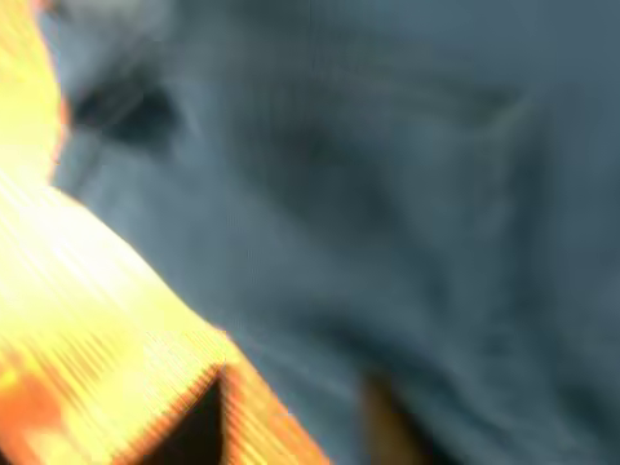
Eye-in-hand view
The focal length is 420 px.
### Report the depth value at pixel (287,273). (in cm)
17.4

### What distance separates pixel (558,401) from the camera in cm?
13.8

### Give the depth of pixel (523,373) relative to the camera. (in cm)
14.1

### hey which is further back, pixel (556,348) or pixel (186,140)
pixel (186,140)

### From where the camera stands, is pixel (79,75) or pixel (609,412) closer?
pixel (609,412)

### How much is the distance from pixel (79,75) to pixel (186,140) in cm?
7.3

